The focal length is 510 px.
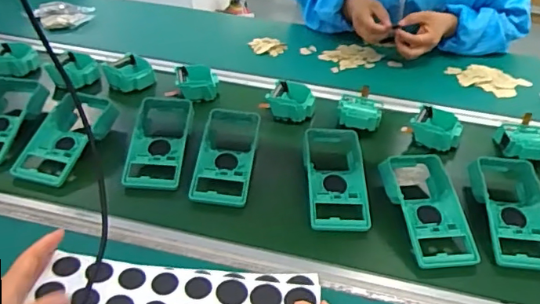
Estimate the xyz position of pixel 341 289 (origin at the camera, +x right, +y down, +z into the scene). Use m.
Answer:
(0.084, 0.161, 0.600)

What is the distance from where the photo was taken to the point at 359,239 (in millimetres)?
681

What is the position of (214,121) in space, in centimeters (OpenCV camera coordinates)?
(-9.2, -5.1, 84.2)

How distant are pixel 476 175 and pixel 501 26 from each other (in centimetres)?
55.3

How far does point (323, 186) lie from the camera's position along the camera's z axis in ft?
2.400

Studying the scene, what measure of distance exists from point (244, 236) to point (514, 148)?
48.0cm

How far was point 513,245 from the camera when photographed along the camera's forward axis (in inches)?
26.29

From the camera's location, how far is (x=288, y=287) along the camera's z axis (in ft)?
1.858

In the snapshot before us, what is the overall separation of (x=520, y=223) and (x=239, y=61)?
2.057 feet

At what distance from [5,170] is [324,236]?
465 millimetres

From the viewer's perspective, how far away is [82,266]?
0.567 metres

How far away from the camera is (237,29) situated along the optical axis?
3.921 ft

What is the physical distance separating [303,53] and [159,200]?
55.0cm

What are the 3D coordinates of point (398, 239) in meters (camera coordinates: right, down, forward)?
(0.170, 0.115, 0.676)

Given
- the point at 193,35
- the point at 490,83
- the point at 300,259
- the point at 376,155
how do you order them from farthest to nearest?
1. the point at 193,35
2. the point at 490,83
3. the point at 376,155
4. the point at 300,259

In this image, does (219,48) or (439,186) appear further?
(219,48)

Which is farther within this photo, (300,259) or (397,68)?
(397,68)

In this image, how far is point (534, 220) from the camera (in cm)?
70.8

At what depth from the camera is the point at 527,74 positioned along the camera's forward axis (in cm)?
111.7

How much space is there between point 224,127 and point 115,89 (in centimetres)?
24.4

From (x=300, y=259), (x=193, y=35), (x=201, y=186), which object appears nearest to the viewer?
(x=300, y=259)

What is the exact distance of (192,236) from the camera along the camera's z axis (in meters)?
0.658

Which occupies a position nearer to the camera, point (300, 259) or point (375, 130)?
point (300, 259)
